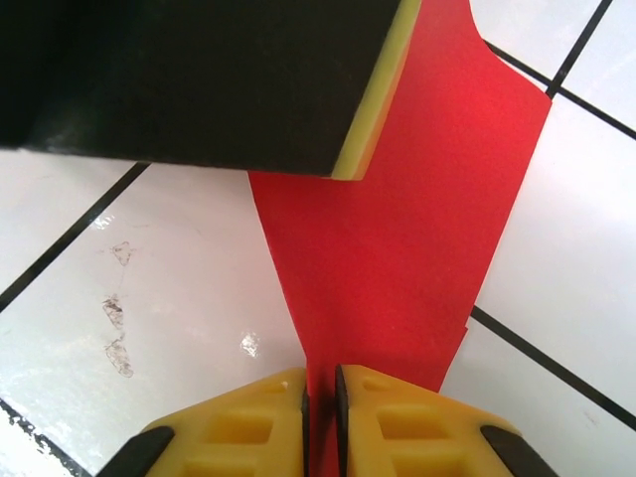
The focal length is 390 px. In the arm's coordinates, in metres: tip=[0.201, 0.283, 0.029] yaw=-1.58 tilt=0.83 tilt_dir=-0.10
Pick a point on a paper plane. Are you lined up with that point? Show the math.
Paper plane: pixel (406, 228)
Where the gripper would land if lowered vertically: (320, 387)
Offset right in the picture ≈ 0.030 m
Offset up in the picture ≈ 0.049 m
Picture right, in the arm's axes = (cos(yaw), sin(yaw)) = (cos(-1.58), sin(-1.58)) = (-0.009, -1.000)
Picture up, in the arm's axes = (-sin(yaw), cos(yaw)) = (1.000, -0.009)
Move = offset right × picture right + offset up × picture up = 0.030 × (-0.009, -1.000) + 0.049 × (1.000, -0.009) = (0.049, -0.030) m
Goal = tip + move = (0.201, 0.283) + (0.049, -0.030) = (0.250, 0.253) m
Distance to move = √(0.049² + (-0.030)²) = 0.057 m
Lined up (within 0.02 m)? 0.057 ≥ 0.02, so no
